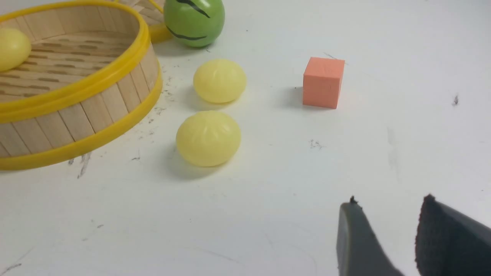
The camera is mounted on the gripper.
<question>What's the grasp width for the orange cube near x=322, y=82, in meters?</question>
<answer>0.036 meters</answer>
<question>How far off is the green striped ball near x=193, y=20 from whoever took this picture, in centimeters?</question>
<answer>40.4 centimeters</answer>
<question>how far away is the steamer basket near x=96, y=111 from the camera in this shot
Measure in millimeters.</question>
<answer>309 millimeters</answer>
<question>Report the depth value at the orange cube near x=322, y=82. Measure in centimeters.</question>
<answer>33.0 centimeters</answer>
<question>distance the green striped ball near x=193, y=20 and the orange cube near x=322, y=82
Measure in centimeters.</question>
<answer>17.5 centimeters</answer>
